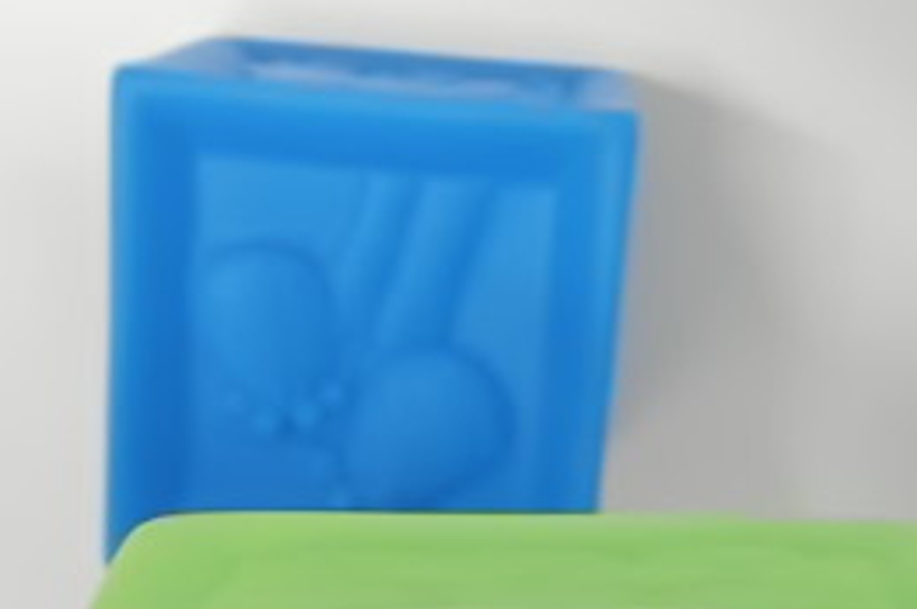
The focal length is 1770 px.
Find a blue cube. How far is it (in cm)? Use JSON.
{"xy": [365, 243], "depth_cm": 18.6}
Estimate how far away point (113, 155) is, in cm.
18.2
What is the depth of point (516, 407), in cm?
19.0
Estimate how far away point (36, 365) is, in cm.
23.8
